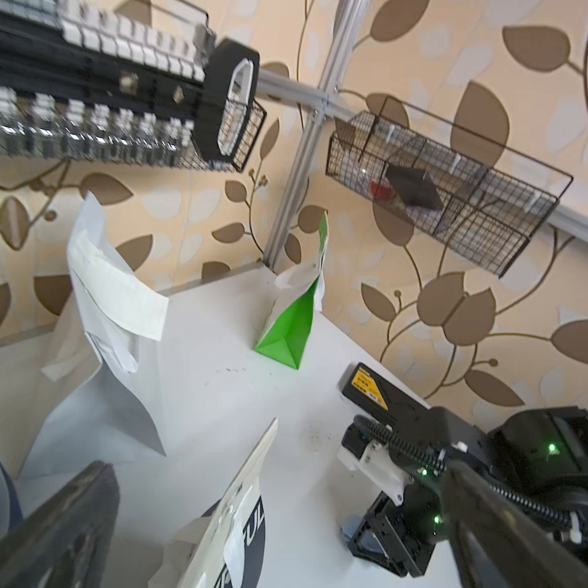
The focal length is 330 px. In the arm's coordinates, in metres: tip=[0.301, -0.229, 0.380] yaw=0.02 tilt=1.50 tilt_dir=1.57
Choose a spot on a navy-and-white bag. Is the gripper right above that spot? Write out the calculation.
Navy-and-white bag: pixel (241, 514)
Where the gripper would land: below the image
Error right in the image ~ 0.025 m
Error up in the image ~ 0.074 m
Image right, in the arm's axes = (cos(yaw), sin(yaw)) = (cos(0.02), sin(0.02)) = (1.000, 0.020)
Image up, in the arm's axes = (-sin(yaw), cos(yaw)) = (-0.020, 1.000)
Move = error right * image right + error up * image up = 0.025 * (1.000, 0.020) + 0.074 * (-0.020, 1.000) = (0.024, 0.074) m
New position = tip + move = (0.301, -0.229) + (0.024, 0.074) = (0.325, -0.155) m
Distance to move = sqrt(0.024**2 + 0.074**2) = 0.078 m
Lined up (within 0.02 m)? 0.078 >= 0.02, so no
